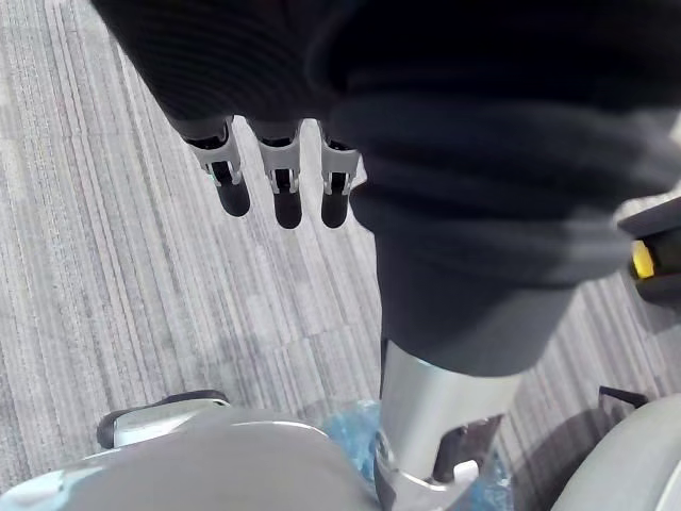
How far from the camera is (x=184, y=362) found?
551mm

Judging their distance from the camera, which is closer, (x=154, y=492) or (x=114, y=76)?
(x=154, y=492)

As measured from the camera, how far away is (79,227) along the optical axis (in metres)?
0.531

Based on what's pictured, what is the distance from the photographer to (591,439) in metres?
0.930

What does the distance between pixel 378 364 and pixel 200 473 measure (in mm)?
561

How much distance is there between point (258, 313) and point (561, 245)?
2.010ft

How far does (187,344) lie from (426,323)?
589 millimetres

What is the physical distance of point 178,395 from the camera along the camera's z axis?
0.528m

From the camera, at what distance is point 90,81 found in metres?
0.584

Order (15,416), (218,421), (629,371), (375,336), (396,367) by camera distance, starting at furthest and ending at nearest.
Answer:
(629,371), (375,336), (15,416), (218,421), (396,367)

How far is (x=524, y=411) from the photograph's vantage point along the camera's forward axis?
845 mm

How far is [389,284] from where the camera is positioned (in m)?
0.067

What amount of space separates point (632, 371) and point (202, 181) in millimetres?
1410

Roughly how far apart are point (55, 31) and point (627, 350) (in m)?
1.715

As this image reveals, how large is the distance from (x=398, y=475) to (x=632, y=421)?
82.6cm

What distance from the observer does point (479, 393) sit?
0.073 metres

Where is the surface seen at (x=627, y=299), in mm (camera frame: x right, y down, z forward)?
(986, 125, 1153)

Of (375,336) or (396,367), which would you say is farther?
(375,336)

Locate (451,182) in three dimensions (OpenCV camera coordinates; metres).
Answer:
(0.016, -0.013, 0.050)

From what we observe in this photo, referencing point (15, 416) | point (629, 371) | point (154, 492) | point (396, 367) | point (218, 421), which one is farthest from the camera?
point (629, 371)

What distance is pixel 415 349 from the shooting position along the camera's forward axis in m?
0.071

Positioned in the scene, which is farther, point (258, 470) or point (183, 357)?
point (183, 357)

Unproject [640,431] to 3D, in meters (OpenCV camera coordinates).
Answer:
(0.551, 0.319, 0.611)
